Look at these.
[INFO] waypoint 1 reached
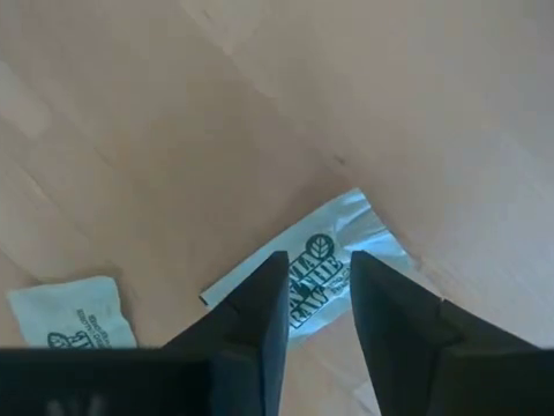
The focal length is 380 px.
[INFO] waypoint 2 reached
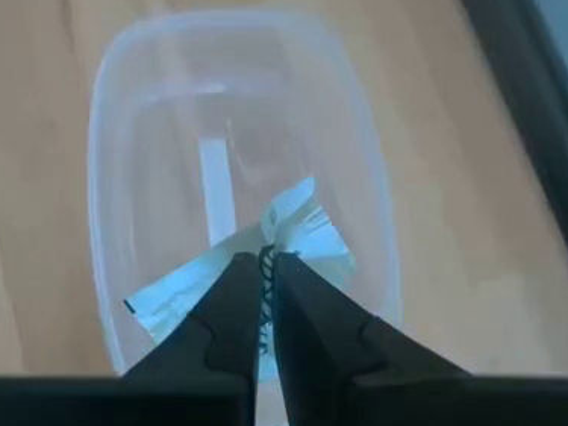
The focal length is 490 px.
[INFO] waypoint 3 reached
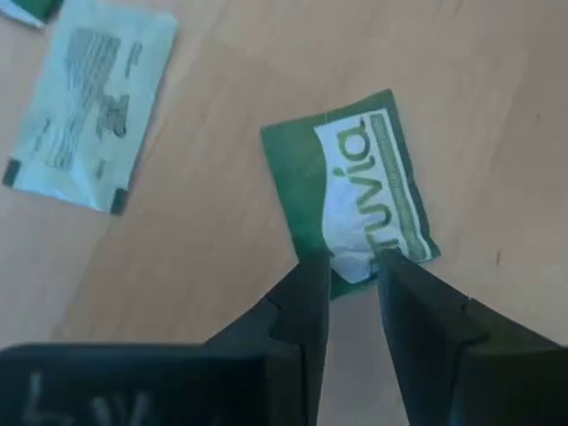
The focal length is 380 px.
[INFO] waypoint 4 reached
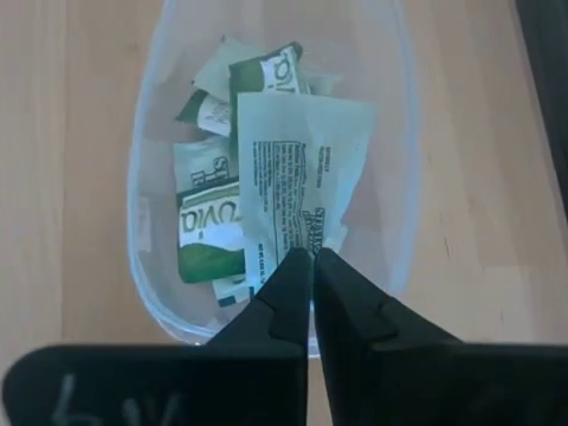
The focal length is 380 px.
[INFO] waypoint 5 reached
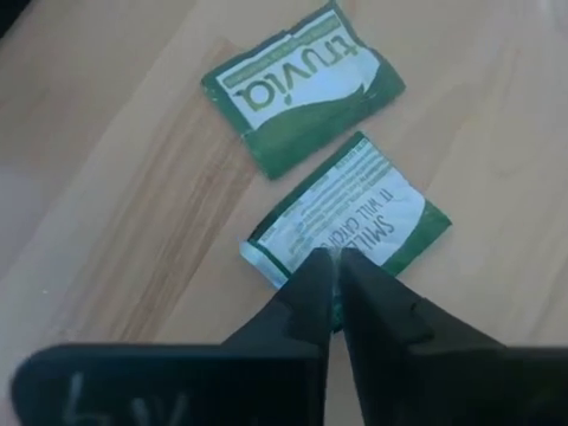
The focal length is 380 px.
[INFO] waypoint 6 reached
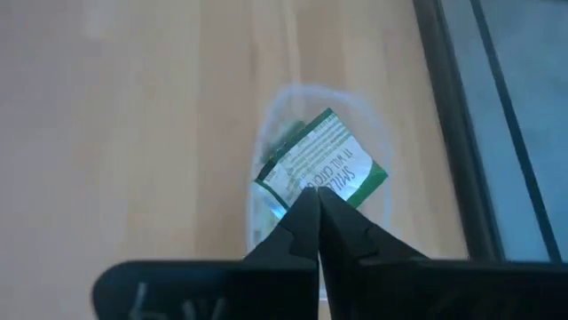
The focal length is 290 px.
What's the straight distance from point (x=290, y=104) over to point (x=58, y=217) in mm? approx. 194 millimetres
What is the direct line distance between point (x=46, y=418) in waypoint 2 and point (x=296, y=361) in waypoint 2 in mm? approx. 55 millimetres
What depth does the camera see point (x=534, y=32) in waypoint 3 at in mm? approx. 115 millimetres
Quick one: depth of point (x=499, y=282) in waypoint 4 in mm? approx. 186 millimetres
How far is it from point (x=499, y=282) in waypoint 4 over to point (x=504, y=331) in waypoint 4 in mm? approx. 23 millimetres
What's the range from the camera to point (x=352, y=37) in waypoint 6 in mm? approx. 297 millimetres
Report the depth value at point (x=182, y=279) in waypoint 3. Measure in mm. approx. 107 millimetres
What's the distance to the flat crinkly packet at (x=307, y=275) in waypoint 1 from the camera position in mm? approx. 123 millimetres
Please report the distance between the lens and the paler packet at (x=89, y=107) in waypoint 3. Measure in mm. approx. 112 millimetres
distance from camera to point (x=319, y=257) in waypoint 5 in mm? approx. 96 millimetres
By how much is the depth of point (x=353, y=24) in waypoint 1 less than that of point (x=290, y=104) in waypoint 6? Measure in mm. 156 millimetres
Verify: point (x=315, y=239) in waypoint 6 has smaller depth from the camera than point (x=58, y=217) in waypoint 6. yes
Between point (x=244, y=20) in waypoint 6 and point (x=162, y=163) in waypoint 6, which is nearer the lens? point (x=162, y=163) in waypoint 6
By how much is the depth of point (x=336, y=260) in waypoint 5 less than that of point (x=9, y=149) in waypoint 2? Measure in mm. 83 millimetres
